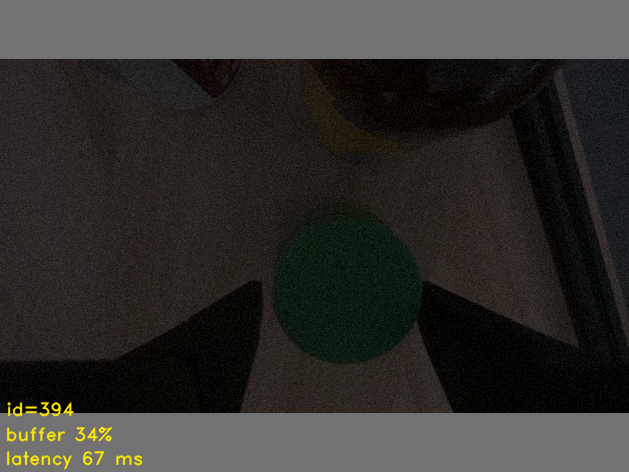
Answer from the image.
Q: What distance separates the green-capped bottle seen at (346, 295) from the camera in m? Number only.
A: 0.093
